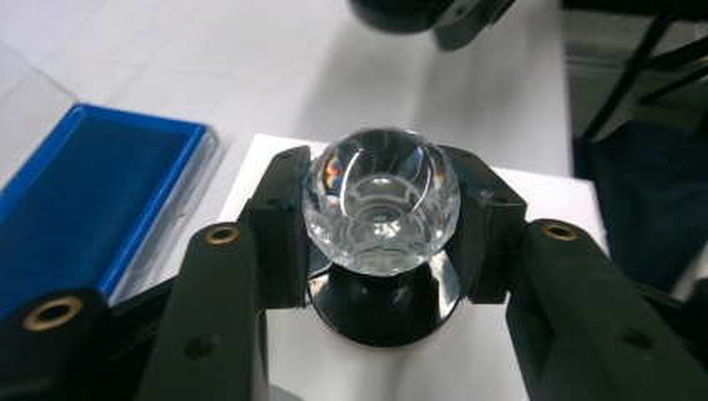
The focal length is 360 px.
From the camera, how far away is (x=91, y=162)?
188 mm

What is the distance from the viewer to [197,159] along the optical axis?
0.192 m

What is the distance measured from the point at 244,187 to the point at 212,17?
15.8 cm

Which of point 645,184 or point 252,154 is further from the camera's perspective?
point 645,184

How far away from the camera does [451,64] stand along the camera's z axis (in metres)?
0.230

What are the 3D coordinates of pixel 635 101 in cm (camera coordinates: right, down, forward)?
(89.6, -31.4, 113.6)

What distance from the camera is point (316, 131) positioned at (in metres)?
0.208

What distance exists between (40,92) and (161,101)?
0.281 feet

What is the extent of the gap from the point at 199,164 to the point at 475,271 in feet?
0.530

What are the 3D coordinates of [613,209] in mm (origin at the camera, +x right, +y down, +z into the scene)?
(166, 6, 229)

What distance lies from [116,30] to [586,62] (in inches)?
55.02

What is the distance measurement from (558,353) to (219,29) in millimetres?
282

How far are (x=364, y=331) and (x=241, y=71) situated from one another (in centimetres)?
19.9

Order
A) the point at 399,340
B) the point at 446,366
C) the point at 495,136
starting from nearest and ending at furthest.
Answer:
the point at 399,340 → the point at 446,366 → the point at 495,136

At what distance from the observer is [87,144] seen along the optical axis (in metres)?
0.194

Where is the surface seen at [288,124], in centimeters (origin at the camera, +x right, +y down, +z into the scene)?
(-3.8, -4.4, 21.3)

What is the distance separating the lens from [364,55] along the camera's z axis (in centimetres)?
23.8

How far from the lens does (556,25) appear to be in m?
0.246

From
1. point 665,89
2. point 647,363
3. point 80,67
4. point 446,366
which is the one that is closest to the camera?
point 647,363

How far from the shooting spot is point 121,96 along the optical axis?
0.762 feet

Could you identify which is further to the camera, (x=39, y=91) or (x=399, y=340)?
(x=39, y=91)

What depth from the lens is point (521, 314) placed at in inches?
2.91
